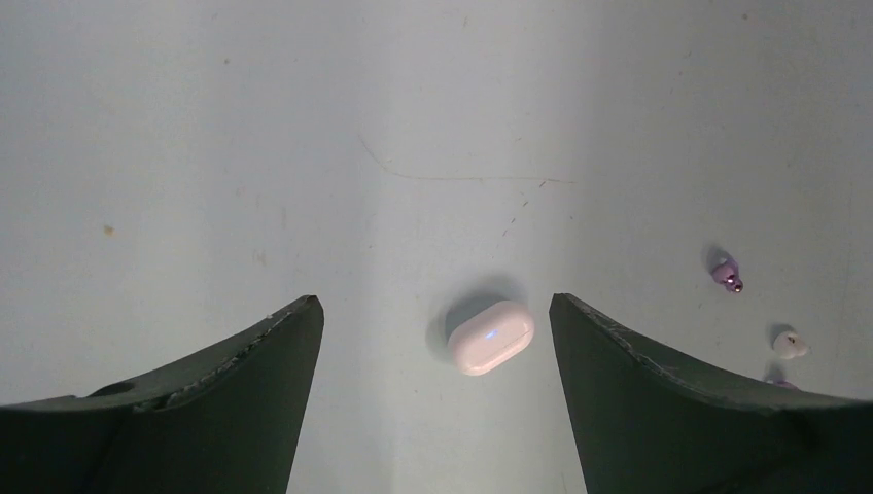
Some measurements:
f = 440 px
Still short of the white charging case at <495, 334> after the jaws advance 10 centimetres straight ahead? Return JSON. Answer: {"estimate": false}
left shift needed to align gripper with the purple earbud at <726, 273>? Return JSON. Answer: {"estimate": false}
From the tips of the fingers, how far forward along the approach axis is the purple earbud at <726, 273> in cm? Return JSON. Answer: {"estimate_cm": 13.3}
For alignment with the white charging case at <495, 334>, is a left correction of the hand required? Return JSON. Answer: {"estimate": false}
